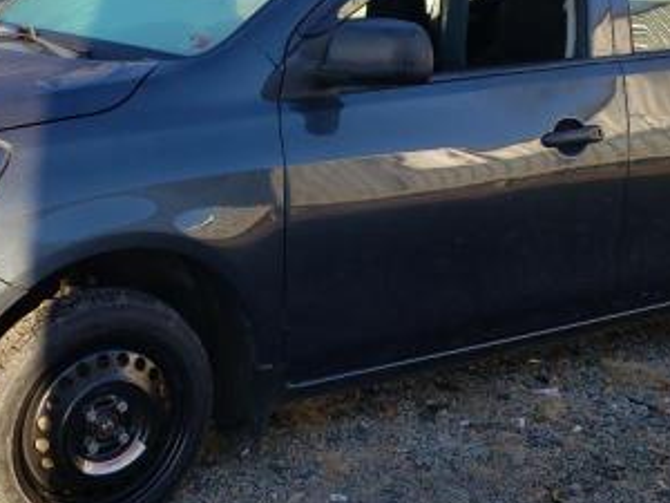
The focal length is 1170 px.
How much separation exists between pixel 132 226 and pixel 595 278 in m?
1.71

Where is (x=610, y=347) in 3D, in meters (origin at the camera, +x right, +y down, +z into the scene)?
(1.09, 0.38, 4.76)

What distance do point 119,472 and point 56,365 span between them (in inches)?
14.8

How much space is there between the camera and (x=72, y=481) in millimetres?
2957

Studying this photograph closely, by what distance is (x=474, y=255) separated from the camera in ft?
11.5

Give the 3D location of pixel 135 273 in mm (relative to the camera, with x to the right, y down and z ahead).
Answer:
(-515, 58, 2998)

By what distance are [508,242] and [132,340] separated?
125cm

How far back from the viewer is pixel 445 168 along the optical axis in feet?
11.1

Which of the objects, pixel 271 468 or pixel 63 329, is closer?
pixel 63 329

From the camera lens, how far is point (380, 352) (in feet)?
11.2

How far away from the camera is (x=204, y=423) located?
3159 millimetres

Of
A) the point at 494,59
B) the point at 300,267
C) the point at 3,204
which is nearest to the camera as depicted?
the point at 3,204

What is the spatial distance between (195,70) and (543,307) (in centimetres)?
142

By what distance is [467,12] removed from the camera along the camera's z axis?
3795 mm

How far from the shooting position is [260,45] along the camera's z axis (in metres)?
3.13

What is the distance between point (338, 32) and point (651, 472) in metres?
1.67

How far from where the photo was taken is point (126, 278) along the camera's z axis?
9.82ft

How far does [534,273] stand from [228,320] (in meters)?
1.07

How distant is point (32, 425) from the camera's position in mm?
2854

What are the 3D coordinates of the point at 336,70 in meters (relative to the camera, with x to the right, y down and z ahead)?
(0.00, -0.48, 3.12)

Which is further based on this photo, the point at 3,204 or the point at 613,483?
the point at 613,483

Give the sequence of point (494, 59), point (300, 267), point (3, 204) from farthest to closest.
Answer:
point (494, 59) → point (300, 267) → point (3, 204)
